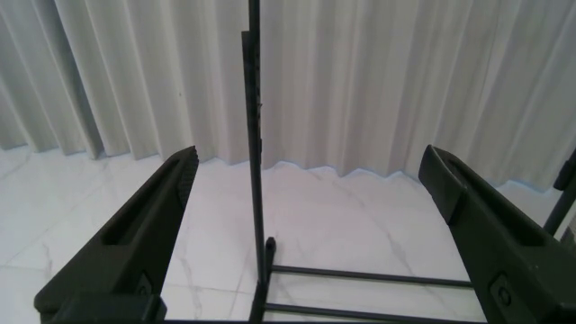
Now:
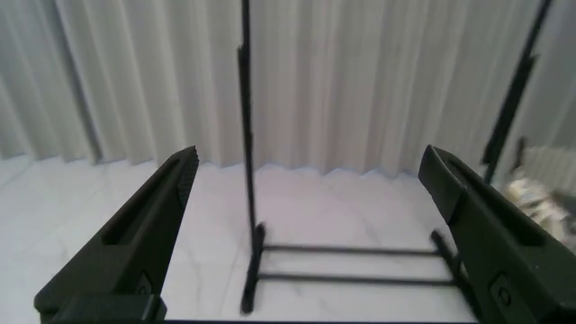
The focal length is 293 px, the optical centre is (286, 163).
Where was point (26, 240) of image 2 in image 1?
[13, 247]
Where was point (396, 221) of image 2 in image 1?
[427, 239]
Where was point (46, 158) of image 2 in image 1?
[46, 150]
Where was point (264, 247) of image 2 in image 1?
[273, 269]
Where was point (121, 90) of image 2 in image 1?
[121, 79]
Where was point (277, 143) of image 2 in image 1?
[292, 140]
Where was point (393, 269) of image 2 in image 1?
[425, 303]
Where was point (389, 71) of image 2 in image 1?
[425, 61]
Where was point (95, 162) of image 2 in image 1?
[96, 156]
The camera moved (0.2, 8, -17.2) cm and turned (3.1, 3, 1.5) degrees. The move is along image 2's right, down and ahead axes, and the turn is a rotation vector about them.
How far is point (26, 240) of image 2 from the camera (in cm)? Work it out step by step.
Match in image 1: (13, 247)
Lens distortion: small
Without the rotation = (13, 247) rotated by (-3.1, -3, -1.5) degrees = (-20, 277)
Parallax in x = -20 - 26 = -46 px
Pixels from centre = -20 - 286 = -306 px
Depth = (focal length × move right - pixels from centre × move ahead) / parallax = (293 × 0.2 - (-306) × (-17.2)) / (-46) = (58.6 - 5263.2) / (-46) = -5204.6 / (-46) = 113.1 cm
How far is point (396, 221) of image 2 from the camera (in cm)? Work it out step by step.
Match in image 1: (427, 239)
Lens distortion: small
Without the rotation = (427, 239) rotated by (-3.1, -3, -1.5) degrees = (413, 251)
Parallax in y = 251 - 221 = 30 px
Pixels from centre = 251 - 163 = 88 px
Depth = (focal length × move down - pixels from centre × move ahead) / parallax = (293 × 8 - 88 × (-17.2)) / 30 = (2344 - (-1513.6)) / 30 = 3857.6 / 30 = 128.6 cm
